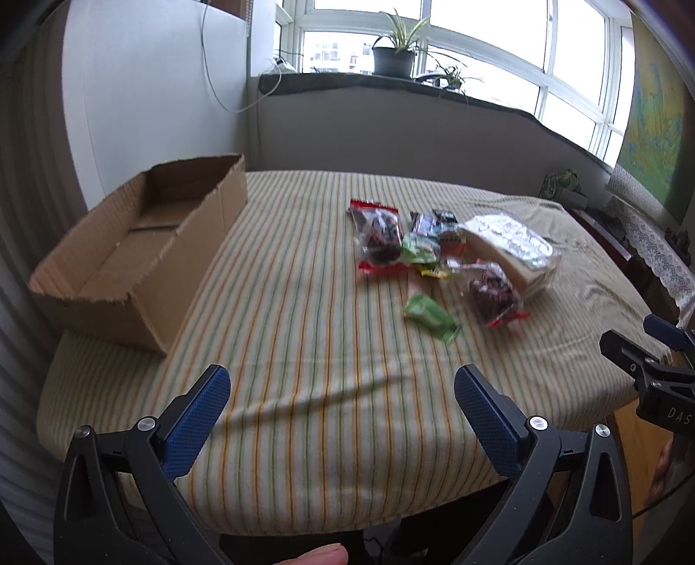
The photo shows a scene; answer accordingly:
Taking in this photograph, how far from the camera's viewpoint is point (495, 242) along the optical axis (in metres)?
0.234

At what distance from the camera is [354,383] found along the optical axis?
0.155 m

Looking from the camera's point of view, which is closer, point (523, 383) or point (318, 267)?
point (523, 383)

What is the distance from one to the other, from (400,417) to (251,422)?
3.35 inches

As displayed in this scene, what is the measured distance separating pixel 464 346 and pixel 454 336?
0.038 feet

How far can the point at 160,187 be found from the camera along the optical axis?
0.304 m

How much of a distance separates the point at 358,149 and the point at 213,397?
813 millimetres

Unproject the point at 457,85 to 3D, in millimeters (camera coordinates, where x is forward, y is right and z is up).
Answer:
(562, 337, 599)

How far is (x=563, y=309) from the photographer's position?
0.214 meters

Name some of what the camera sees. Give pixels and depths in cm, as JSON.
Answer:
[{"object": "green packet", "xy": [430, 317], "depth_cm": 19.1}, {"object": "cardboard box", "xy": [130, 257], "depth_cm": 22.7}]

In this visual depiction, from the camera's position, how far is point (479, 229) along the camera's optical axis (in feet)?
0.821

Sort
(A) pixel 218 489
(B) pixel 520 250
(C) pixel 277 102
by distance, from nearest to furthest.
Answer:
(A) pixel 218 489 < (B) pixel 520 250 < (C) pixel 277 102

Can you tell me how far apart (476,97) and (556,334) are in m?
0.792

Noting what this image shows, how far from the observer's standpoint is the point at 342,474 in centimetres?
12.0

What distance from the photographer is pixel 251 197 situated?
0.336 metres

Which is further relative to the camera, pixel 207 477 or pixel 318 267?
pixel 318 267

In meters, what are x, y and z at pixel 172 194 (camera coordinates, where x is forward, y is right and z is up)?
(0.313, -0.245, 0.137)

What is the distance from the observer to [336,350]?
17.3 centimetres
